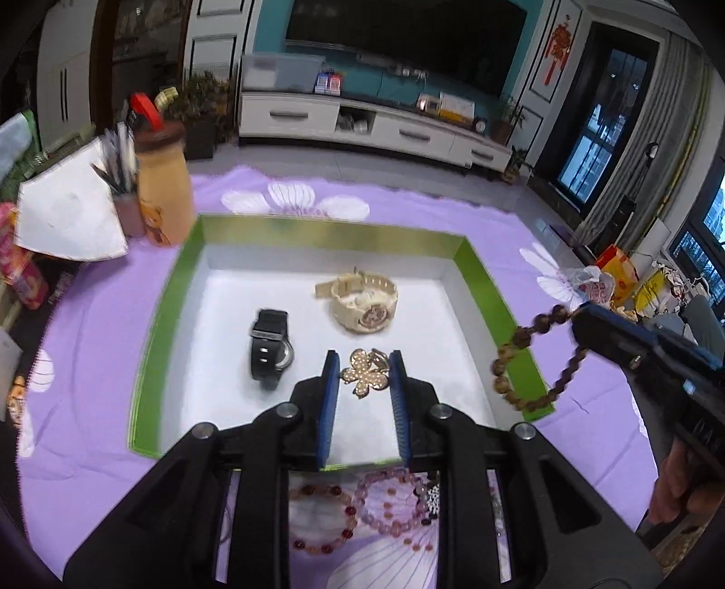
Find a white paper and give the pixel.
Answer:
(68, 213)

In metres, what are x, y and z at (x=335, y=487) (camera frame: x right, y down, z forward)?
(-0.020, 0.144, 0.162)

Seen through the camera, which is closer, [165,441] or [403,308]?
[165,441]

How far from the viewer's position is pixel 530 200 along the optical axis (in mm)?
2177

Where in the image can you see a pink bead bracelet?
[393, 502]

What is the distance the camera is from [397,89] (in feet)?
5.462

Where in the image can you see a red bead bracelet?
(324,522)

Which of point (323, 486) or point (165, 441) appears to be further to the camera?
point (323, 486)

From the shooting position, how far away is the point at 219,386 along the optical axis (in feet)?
0.631

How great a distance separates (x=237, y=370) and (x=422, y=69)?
2.142 meters

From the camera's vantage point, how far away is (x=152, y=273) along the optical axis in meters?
0.245

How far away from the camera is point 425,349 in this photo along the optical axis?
26.6 centimetres

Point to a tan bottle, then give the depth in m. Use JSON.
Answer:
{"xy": [163, 189], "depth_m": 0.231}

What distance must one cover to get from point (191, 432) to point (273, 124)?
179.1cm

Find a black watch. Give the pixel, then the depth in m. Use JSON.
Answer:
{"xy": [270, 350], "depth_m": 0.165}

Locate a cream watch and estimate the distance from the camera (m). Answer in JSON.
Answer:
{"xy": [364, 302], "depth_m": 0.239}

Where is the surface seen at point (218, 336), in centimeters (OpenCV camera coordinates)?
(-12.8, 4.4, 22.2)

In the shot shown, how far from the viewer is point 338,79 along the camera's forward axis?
139.0 centimetres

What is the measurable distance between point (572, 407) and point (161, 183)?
542 millimetres

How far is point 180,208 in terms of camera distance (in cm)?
26.1

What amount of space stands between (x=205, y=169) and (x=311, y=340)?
1483mm

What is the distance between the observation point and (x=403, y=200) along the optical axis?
0.474 metres

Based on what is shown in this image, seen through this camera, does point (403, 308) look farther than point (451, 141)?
No
